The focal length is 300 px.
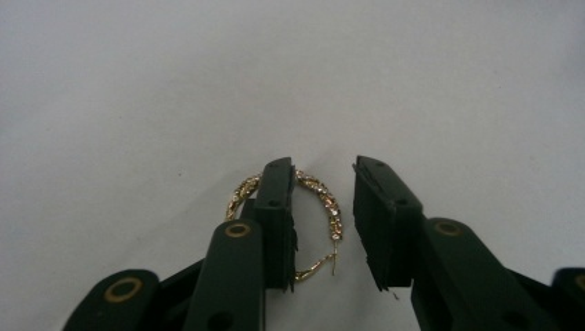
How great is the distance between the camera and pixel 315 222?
0.375 feet

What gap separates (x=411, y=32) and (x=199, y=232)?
144 mm

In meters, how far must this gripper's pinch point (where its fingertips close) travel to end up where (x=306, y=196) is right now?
0.008

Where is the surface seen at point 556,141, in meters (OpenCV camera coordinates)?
(0.120, -0.011, 0.134)

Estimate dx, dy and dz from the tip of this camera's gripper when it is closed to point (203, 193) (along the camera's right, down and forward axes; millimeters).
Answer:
(-44, 4, 4)

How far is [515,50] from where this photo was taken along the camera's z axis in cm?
15.6

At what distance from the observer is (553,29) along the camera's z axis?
16.3 centimetres

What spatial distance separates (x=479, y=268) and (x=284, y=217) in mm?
42

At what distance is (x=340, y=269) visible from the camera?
10.8 centimetres

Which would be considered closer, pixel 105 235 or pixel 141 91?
pixel 105 235

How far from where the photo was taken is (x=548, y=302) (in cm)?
5.8

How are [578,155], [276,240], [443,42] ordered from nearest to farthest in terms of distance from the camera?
1. [276,240]
2. [578,155]
3. [443,42]

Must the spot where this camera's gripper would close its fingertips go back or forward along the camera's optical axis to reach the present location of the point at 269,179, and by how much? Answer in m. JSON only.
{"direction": "back", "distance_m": 0.028}

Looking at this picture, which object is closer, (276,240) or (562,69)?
(276,240)

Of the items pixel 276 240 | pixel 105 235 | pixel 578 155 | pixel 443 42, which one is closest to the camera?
pixel 276 240

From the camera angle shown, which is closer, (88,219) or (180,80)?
(88,219)

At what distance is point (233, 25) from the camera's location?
15.3cm

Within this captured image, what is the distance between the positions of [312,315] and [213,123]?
0.09 m

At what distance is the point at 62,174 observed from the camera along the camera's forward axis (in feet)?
0.38

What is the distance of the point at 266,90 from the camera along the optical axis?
0.14 m

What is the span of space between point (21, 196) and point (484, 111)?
0.651 ft

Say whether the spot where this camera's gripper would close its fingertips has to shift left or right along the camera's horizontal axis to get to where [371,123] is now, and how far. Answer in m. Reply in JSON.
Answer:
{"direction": "right", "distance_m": 0.026}

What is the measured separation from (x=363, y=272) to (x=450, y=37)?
131mm

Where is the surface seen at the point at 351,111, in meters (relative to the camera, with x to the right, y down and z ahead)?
(0.026, -0.025, 0.136)

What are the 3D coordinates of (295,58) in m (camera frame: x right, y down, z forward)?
(0.002, -0.052, 0.146)

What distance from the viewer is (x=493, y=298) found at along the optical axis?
50 mm

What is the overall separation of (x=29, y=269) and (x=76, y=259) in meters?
0.01
